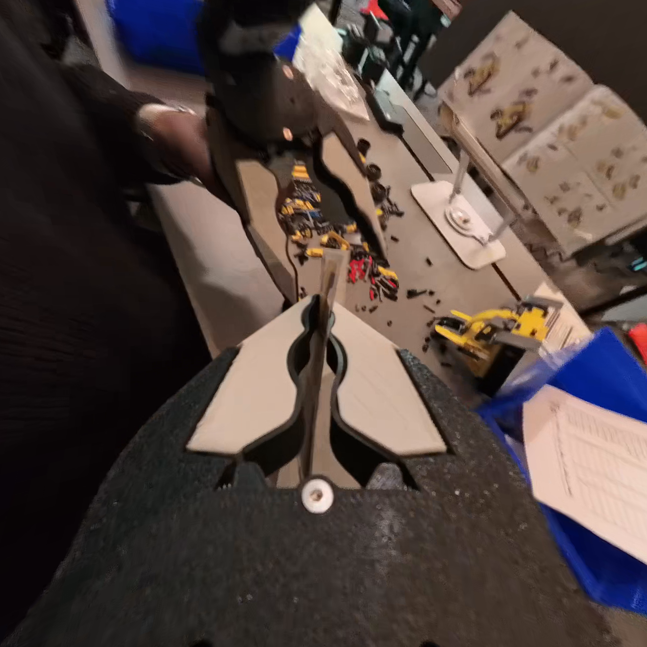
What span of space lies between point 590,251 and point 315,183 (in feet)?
1.39

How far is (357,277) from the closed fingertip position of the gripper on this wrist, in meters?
0.28

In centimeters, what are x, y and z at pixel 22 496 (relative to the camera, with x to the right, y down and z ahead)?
(-17.2, 9.9, 15.5)

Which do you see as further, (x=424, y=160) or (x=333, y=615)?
(x=424, y=160)

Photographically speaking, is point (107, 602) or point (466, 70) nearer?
point (107, 602)

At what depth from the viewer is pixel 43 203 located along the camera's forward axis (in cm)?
16.4

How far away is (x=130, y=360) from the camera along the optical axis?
0.22 meters

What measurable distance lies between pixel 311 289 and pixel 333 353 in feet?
0.93

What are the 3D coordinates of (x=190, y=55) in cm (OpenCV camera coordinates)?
(-22.6, -45.4, 45.9)

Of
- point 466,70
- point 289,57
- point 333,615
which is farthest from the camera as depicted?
point 289,57

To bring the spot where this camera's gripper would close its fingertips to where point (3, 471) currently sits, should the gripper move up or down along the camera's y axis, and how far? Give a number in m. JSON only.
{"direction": "down", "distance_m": 0.092}

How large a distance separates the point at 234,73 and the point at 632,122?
1.580 ft

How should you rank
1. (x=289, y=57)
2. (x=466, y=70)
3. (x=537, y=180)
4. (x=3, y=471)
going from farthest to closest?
(x=289, y=57)
(x=466, y=70)
(x=537, y=180)
(x=3, y=471)

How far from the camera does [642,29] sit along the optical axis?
0.33 meters

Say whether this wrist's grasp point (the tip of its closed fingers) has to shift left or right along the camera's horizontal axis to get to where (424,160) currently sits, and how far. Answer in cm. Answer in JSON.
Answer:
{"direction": "right", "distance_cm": 24.9}

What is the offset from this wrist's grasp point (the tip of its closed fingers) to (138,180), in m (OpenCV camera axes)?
(-0.209, -0.147, 0.154)

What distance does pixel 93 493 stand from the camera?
0.667ft

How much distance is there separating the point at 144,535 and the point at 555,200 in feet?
1.79

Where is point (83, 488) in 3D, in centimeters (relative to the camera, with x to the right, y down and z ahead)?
(-17.1, 11.8, 19.3)

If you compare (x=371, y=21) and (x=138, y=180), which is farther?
(x=371, y=21)

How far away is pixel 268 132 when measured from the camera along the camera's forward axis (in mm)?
181

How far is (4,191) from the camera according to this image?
0.14m

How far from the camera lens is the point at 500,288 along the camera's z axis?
0.55 m

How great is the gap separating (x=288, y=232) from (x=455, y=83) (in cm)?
39.4

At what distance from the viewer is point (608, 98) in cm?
34.9

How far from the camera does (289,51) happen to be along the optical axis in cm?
50.6

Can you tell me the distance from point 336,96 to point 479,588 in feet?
2.56
